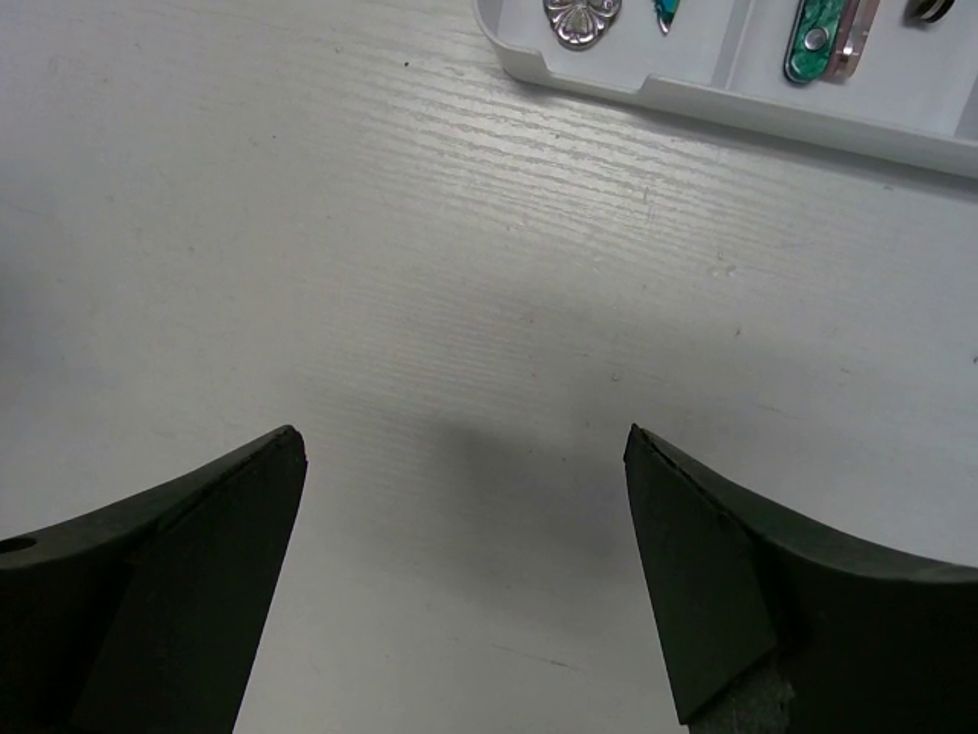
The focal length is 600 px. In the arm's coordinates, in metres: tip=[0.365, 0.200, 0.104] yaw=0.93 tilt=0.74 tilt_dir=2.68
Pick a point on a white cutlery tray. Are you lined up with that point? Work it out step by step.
White cutlery tray: pixel (688, 95)
Where the gripper would land if lowered straight down: (509, 382)
Gap right in the image ~ 0.057 m
Gap up in the image ~ 0.097 m
Image right, in the arm's axes = (cos(yaw), sin(yaw)) = (cos(0.93), sin(0.93)) = (0.598, 0.802)
Image up, in the arm's axes = (-sin(yaw), cos(yaw)) = (-0.802, 0.598)
Move = gap right * image right + gap up * image up = 0.057 * (0.598, 0.802) + 0.097 * (-0.802, 0.598) = (-0.044, 0.104) m
New position = tip + move = (0.365, 0.200) + (-0.044, 0.104) = (0.321, 0.304) m
Distance to move = sqrt((-0.044)**2 + 0.104**2) = 0.113 m
Lined up (within 0.02 m)? 0.113 >= 0.02, so no
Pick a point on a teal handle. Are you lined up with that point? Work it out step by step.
Teal handle: pixel (810, 37)
Where the gripper would land if lowered straight down: (509, 382)
Gap right in the image ~ 0.096 m
Gap up in the image ~ 0.118 m
Image right, in the arm's axes = (cos(yaw), sin(yaw)) = (cos(0.93), sin(0.93)) = (0.598, 0.802)
Image up, in the arm's axes = (-sin(yaw), cos(yaw)) = (-0.802, 0.598)
Move = gap right * image right + gap up * image up = 0.096 * (0.598, 0.802) + 0.118 * (-0.802, 0.598) = (-0.037, 0.148) m
New position = tip + move = (0.365, 0.200) + (-0.037, 0.148) = (0.328, 0.348) m
Distance to move = sqrt((-0.037)**2 + 0.148**2) = 0.153 m
Lined up (within 0.02 m)? 0.153 >= 0.02, so no
